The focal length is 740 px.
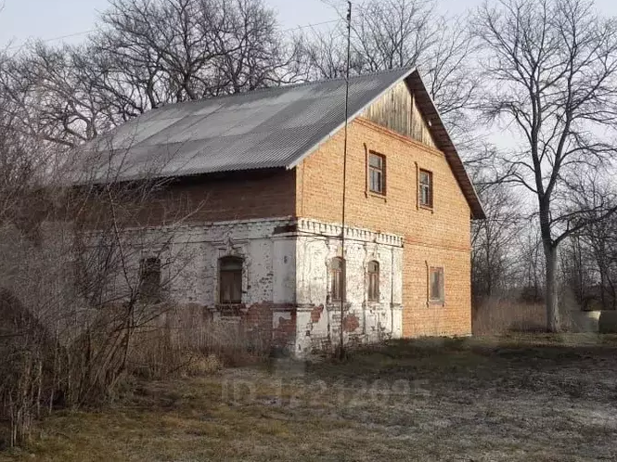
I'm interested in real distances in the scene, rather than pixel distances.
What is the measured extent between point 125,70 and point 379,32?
39.9 feet

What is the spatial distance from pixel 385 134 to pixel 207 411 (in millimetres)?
11825

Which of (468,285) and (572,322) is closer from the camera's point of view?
(468,285)

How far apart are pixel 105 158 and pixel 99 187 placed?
0.41m

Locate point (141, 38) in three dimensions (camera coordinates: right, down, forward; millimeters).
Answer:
(-7970, -9197, 35646)

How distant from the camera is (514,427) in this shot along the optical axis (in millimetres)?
8801

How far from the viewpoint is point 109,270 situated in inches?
329

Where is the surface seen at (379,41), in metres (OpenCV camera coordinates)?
(3.37, -9.05, 35.32)

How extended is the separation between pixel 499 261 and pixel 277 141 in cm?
2642

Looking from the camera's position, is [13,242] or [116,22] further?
[116,22]

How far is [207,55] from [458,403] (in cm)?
2808

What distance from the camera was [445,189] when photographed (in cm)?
2275

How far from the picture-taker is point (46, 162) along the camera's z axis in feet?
24.5

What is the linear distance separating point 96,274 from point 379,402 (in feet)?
14.7

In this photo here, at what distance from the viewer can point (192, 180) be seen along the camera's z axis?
17.1 metres

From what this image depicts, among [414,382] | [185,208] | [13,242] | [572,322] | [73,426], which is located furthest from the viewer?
[572,322]

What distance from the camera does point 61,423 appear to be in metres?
8.09

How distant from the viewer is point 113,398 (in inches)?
367

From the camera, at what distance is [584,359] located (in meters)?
17.2

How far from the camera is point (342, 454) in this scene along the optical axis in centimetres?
718

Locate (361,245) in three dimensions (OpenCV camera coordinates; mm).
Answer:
(1312, 356, 18284)

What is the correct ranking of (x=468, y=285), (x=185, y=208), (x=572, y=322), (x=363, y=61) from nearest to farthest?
(x=185, y=208), (x=468, y=285), (x=572, y=322), (x=363, y=61)

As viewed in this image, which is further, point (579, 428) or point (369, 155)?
point (369, 155)
